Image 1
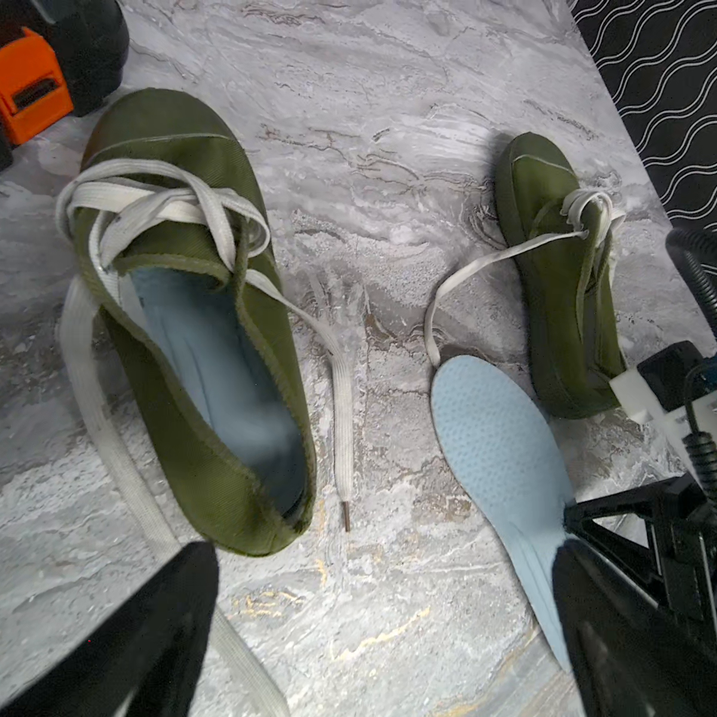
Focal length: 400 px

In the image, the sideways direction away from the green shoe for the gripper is right.
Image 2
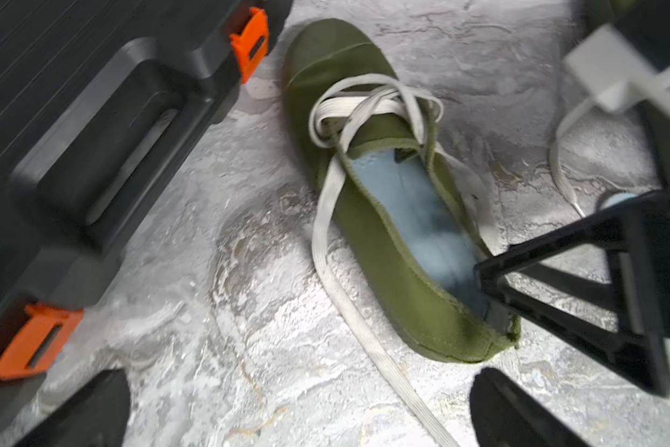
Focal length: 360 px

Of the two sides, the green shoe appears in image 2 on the right.
